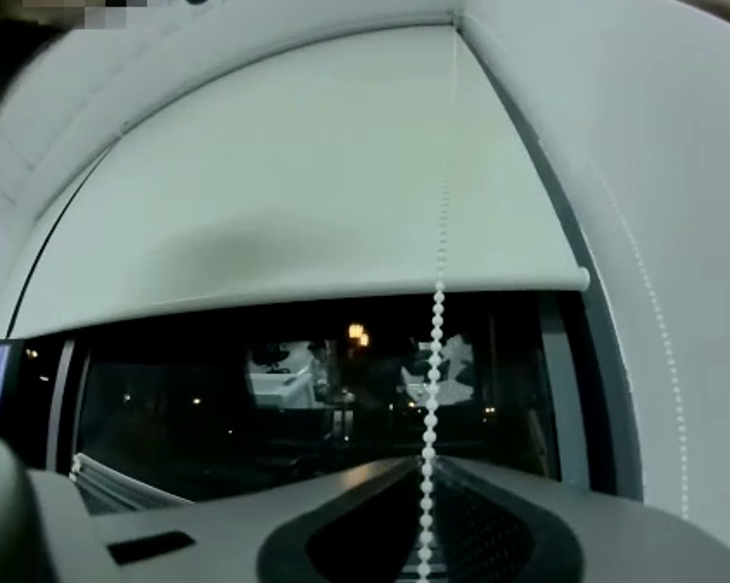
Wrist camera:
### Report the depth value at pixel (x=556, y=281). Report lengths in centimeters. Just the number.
20.9

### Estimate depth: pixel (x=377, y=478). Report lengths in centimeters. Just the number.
7.5

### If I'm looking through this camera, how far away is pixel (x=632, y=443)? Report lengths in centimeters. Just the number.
12.0

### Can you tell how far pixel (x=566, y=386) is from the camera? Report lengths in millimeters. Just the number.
183

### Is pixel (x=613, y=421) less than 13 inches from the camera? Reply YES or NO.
YES

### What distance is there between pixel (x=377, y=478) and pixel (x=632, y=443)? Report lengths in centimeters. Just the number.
22.5

